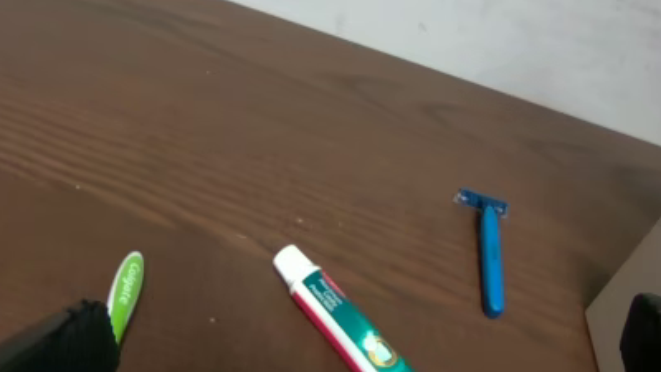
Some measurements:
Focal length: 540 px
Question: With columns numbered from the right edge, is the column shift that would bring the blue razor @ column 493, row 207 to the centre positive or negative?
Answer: positive

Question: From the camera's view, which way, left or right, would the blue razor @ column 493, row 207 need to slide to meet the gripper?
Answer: left

